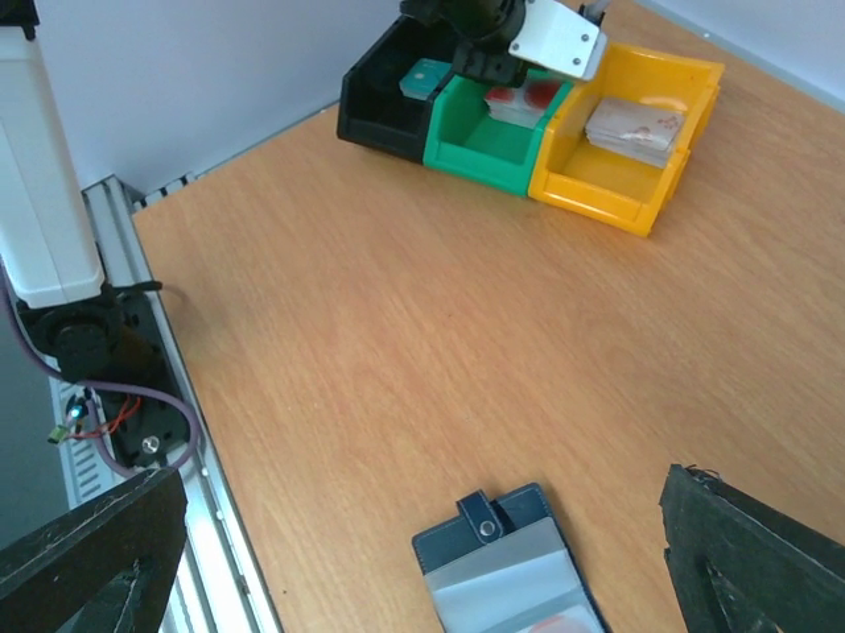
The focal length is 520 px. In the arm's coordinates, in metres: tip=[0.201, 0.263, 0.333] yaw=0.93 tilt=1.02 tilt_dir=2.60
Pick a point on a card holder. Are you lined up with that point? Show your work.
Card holder: at (499, 570)
Going straight down, the gripper lands at: (491, 597)
Gap right in the picture ~ 0.007 m
Gap up in the picture ~ 0.016 m
Picture right, in the arm's axes = (cos(yaw), sin(yaw)) = (cos(0.93), sin(0.93)) = (0.598, 0.802)
Picture up, in the arm's axes = (-sin(yaw), cos(yaw)) = (-0.802, 0.598)
Move = gap right * picture right + gap up * picture up = 0.007 * (0.598, 0.802) + 0.016 * (-0.802, 0.598) = (-0.009, 0.015) m
Goal = tip + move = (0.201, 0.263) + (-0.009, 0.015) = (0.192, 0.278) m
Length of the move = sqrt((-0.009)**2 + 0.015**2) = 0.017 m
Lined up (within 0.02 m)? 0.017 < 0.02, so yes
